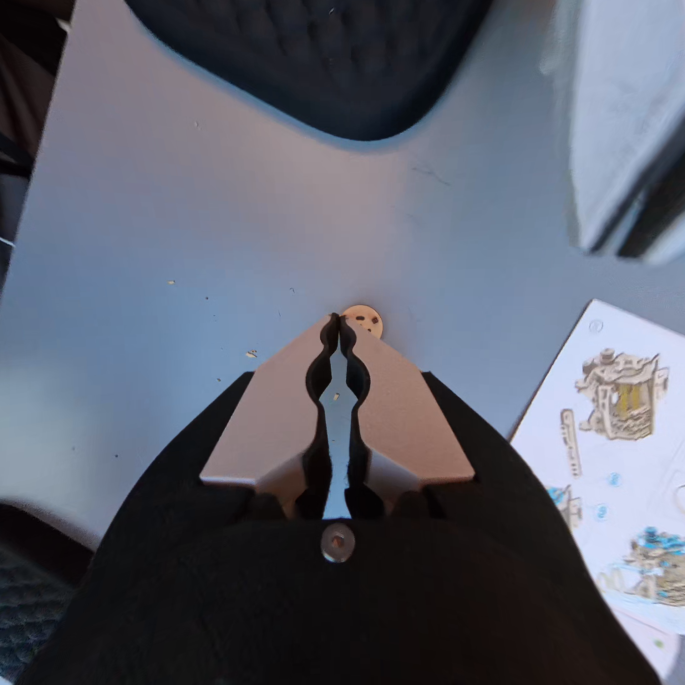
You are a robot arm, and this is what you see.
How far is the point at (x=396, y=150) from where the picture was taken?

151 mm

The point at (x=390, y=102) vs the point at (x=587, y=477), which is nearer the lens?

The point at (x=390, y=102)

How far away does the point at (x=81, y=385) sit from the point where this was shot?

195 mm

